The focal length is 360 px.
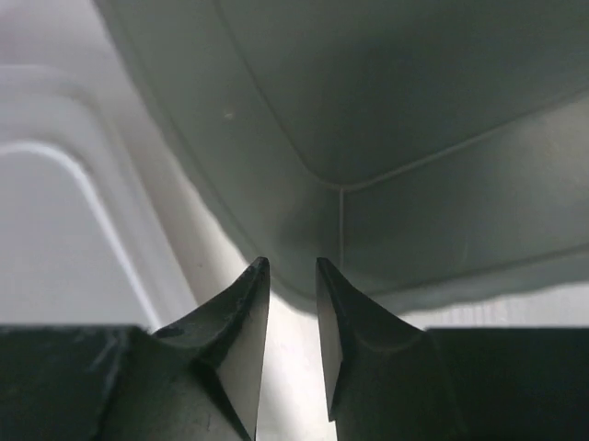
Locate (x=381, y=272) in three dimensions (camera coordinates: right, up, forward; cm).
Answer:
(4.5, -2.6, 18.8)

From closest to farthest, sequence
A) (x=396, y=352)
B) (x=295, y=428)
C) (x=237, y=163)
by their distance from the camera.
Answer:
(x=396, y=352) → (x=237, y=163) → (x=295, y=428)

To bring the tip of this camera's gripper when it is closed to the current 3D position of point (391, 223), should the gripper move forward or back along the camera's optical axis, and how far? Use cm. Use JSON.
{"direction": "forward", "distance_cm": 3.8}

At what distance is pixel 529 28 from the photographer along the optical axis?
142 mm

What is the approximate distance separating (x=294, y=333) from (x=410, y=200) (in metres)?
0.141

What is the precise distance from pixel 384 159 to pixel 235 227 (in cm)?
9.2

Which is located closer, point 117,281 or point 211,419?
point 211,419

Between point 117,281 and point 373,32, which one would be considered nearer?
point 373,32

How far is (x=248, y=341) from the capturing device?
85 millimetres

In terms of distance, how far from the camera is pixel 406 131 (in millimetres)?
177

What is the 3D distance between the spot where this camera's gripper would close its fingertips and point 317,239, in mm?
53

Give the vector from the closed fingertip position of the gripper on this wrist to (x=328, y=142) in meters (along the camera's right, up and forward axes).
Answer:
(0.019, 0.061, 0.046)

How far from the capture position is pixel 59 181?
0.728ft

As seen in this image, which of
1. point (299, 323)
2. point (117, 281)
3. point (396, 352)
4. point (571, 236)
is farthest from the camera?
point (299, 323)

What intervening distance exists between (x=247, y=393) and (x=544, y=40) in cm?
16.9

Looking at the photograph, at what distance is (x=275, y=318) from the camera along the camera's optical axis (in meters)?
0.270

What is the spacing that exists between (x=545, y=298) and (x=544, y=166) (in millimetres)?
70

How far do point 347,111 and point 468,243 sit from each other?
0.090m

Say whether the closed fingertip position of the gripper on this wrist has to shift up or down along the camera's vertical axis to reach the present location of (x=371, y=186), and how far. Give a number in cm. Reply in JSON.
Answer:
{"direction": "up", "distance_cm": 3.7}

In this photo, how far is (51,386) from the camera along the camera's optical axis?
30 millimetres

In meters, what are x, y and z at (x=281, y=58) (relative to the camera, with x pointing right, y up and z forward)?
(-0.008, 0.087, 0.187)

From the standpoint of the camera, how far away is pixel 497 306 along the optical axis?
0.634 ft

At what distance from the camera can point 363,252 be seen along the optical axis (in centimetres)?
19.1

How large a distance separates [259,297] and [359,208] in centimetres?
9.9

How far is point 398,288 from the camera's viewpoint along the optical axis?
0.186 meters

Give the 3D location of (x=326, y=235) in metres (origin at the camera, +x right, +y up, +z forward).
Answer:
(0.017, -0.007, 0.199)

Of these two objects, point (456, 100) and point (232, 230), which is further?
point (232, 230)
